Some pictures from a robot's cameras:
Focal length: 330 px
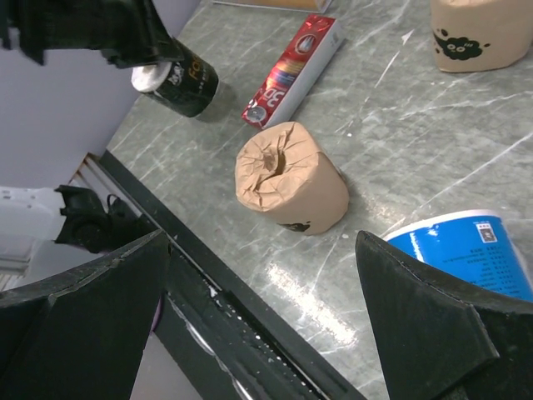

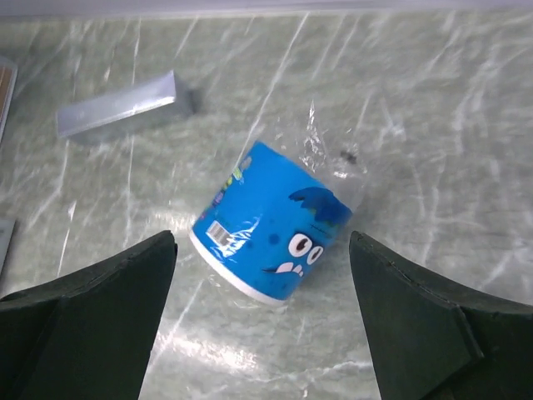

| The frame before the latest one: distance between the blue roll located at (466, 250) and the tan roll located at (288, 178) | 17.3 centimetres. |
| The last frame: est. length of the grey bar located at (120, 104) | 18.0 centimetres. |
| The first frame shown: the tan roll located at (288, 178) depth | 34.0 centimetres. |
